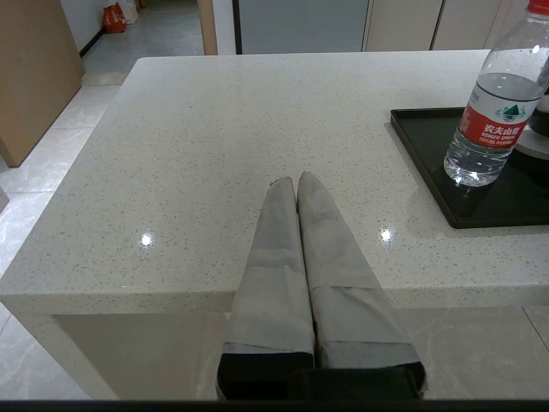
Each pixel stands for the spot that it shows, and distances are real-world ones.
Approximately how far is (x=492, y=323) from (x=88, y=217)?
1.283m

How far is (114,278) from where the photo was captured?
36.3cm

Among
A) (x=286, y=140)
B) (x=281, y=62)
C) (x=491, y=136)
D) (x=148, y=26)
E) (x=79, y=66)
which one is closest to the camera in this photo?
(x=491, y=136)

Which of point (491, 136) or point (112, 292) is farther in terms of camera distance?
point (491, 136)

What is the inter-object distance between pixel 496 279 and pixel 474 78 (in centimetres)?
47.8

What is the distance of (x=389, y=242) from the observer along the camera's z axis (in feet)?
1.337

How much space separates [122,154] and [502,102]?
47.1 cm

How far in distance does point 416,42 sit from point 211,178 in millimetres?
1832

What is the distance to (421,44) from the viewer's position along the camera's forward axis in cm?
193.2

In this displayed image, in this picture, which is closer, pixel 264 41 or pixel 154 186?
pixel 154 186

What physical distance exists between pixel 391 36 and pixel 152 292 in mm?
1950

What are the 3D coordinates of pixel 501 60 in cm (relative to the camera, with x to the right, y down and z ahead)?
(23.0, -14.8, 38.4)

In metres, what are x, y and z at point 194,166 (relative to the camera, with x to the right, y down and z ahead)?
(-0.108, -0.054, 0.501)

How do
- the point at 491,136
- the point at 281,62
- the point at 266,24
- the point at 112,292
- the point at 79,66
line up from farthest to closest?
the point at 79,66
the point at 266,24
the point at 281,62
the point at 491,136
the point at 112,292

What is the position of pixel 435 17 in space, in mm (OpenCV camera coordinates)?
(787, -923, 1844)

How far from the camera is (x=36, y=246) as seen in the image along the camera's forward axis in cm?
39.0

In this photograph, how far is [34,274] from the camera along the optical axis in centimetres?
36.7

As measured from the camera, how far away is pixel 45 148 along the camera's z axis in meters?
1.986

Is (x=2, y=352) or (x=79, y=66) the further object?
(x=79, y=66)

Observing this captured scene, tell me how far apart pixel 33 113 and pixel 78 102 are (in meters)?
0.436

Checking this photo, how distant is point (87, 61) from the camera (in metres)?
2.990

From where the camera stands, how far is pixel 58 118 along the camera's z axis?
223.7 centimetres

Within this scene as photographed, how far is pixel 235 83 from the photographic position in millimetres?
697
